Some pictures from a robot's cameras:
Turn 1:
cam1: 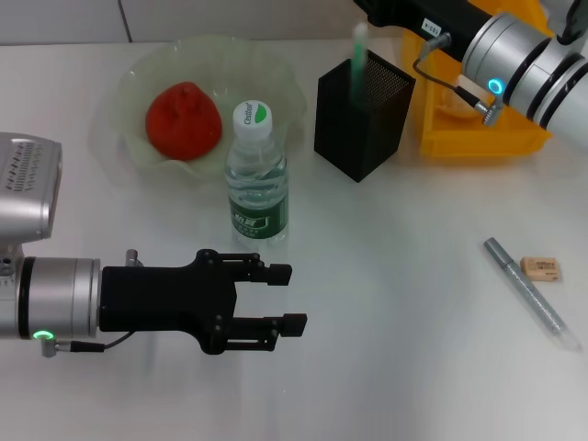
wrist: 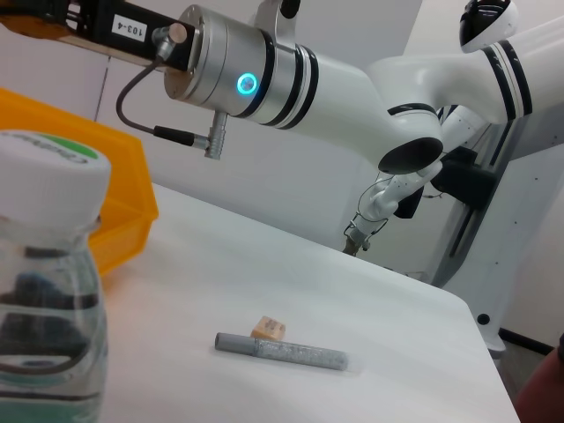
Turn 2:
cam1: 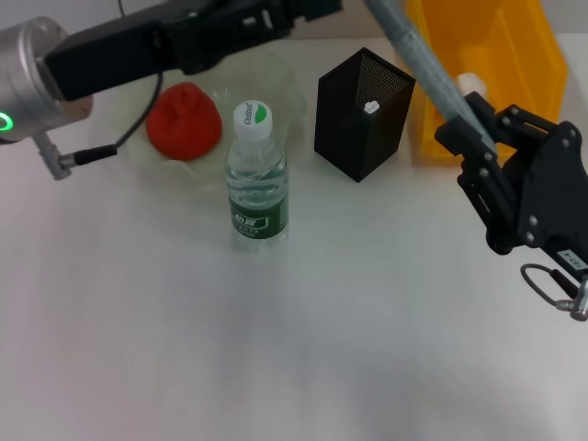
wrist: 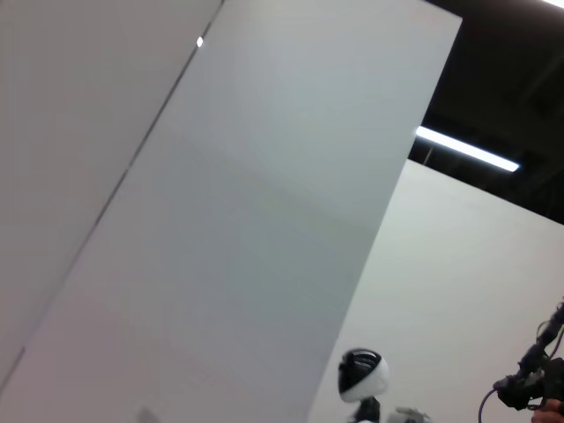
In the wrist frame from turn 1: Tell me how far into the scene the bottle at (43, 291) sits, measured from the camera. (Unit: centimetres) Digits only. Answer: 16.6
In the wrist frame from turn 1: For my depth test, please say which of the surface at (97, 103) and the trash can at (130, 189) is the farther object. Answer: surface at (97, 103)
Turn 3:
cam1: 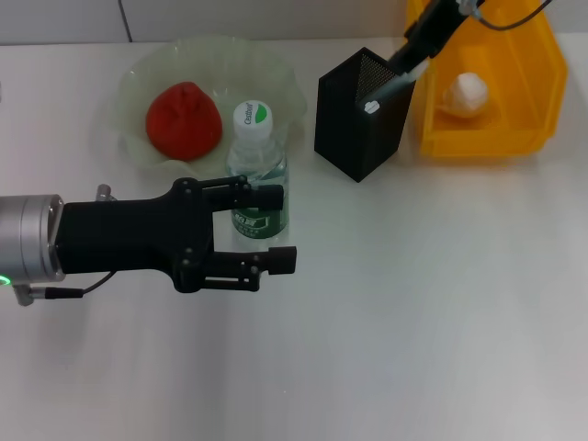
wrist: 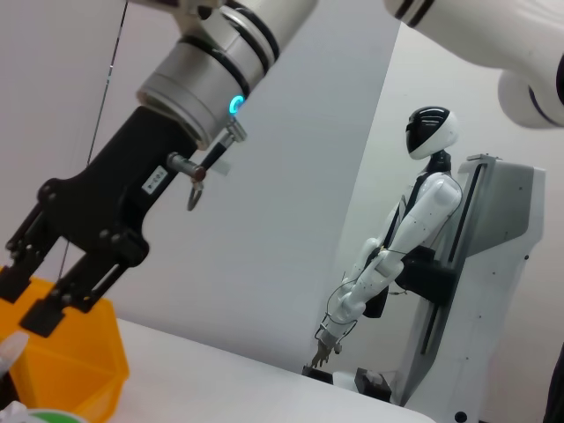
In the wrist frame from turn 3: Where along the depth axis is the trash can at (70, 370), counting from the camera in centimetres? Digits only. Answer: 49.1
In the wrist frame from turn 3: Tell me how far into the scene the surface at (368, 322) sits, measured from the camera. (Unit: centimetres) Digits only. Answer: 277.0
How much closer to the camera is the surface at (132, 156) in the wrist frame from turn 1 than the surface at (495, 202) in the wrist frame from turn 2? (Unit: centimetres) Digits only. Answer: 346.4
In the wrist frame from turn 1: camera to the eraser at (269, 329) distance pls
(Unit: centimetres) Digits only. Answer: 44.5
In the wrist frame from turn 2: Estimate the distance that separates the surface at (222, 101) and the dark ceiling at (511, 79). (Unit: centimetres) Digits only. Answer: 395.1
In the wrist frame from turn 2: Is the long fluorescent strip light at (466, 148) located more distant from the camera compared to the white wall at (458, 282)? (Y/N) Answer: Y
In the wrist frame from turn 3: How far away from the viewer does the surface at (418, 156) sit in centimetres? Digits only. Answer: 205.2
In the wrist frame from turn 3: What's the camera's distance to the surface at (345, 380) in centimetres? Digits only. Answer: 224.7
